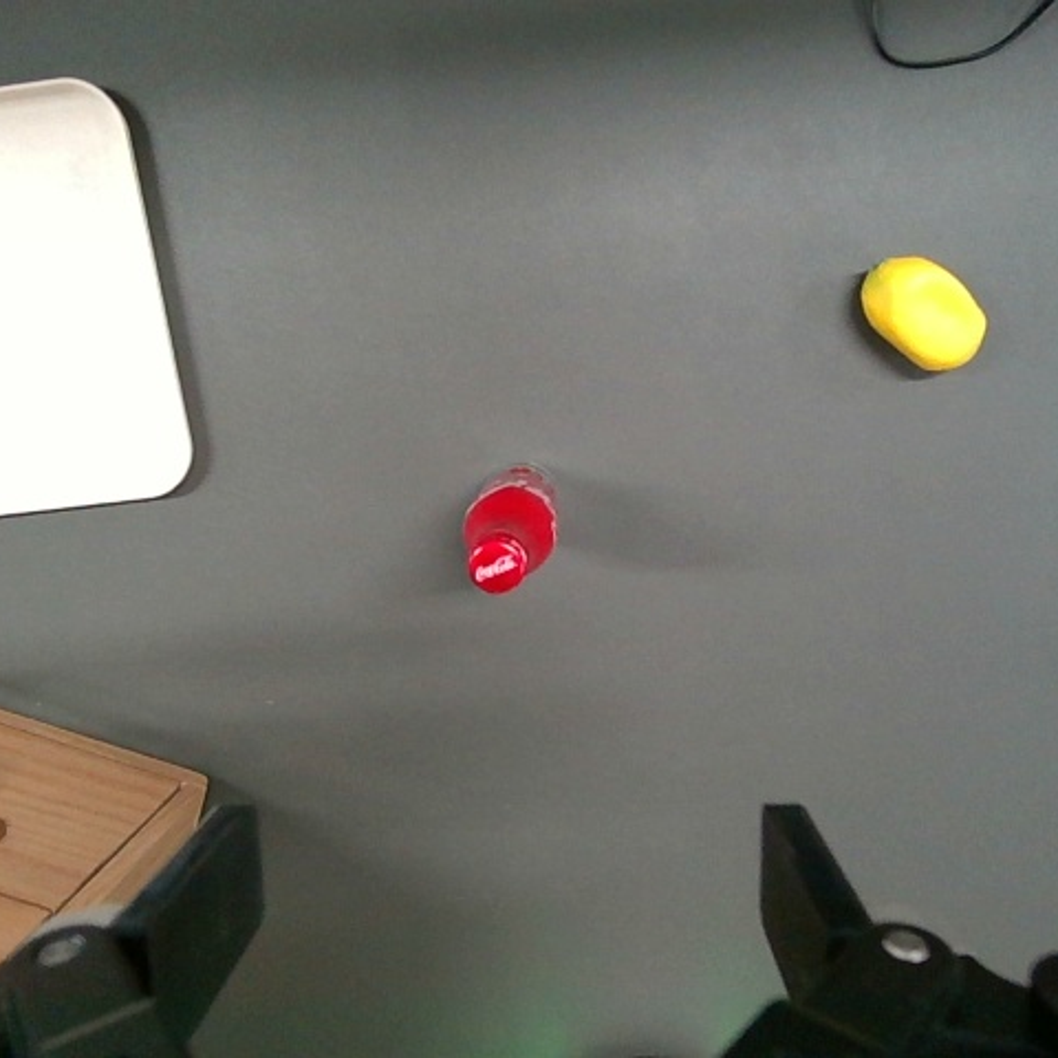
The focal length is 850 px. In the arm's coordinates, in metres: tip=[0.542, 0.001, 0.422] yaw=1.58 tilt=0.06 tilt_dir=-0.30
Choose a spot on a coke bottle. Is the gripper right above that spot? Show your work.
Coke bottle: at (508, 530)
Spot straight below the gripper: (553, 495)
Error right in the picture ≈ -0.022 m
Error up in the picture ≈ -0.004 m
Picture right, in the arm's axes = (cos(yaw), sin(yaw)) = (cos(1.58), sin(1.58)) = (-0.009, 1.000)
Picture up, in the arm's axes = (-sin(yaw), cos(yaw)) = (-1.000, -0.009)
Move = error right × picture right + error up × picture up = -0.022 × (-0.009, 1.000) + (-0.004) × (-1.000, -0.009) = (0.004, -0.022) m
Goal = tip + move = (0.542, 0.001) + (0.004, -0.022) = (0.546, -0.021) m
Length of the move = √(0.004² + (-0.022)²) = 0.022 m
Lined up (within 0.02 m)? 0.022 ≥ 0.02, so no
